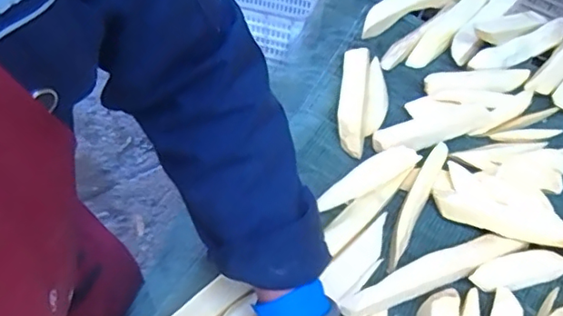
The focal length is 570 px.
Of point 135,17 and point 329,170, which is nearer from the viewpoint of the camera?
point 135,17

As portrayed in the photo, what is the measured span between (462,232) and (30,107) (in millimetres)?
491

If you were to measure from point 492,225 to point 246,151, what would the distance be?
1.068 feet

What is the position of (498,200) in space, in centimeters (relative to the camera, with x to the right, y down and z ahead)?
(23.8, 4.6, 62.0)

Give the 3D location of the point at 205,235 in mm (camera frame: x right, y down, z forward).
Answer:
(-61, 63, 459)

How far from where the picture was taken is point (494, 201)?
2.038 ft

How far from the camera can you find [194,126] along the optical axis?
1.320 feet

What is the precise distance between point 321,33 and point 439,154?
0.840 feet

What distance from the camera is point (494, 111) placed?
691mm

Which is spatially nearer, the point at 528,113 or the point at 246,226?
the point at 246,226

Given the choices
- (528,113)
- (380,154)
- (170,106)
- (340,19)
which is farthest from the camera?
(340,19)

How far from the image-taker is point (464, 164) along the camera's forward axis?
0.65 meters

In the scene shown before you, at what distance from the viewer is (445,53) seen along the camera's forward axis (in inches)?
30.59

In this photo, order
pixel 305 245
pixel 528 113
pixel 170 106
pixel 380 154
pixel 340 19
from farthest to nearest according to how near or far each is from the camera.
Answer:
1. pixel 340 19
2. pixel 528 113
3. pixel 380 154
4. pixel 305 245
5. pixel 170 106

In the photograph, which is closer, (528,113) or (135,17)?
(135,17)

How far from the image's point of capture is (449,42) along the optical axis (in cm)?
77.9

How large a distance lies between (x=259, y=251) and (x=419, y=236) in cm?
25.9

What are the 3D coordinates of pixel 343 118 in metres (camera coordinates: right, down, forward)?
(0.073, -0.047, 0.670)

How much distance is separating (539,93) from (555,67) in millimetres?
59

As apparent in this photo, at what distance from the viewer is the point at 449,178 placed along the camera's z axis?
2.103 ft

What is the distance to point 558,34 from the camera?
2.634 feet

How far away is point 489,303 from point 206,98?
1.194 ft

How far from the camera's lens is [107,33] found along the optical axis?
29.4 centimetres
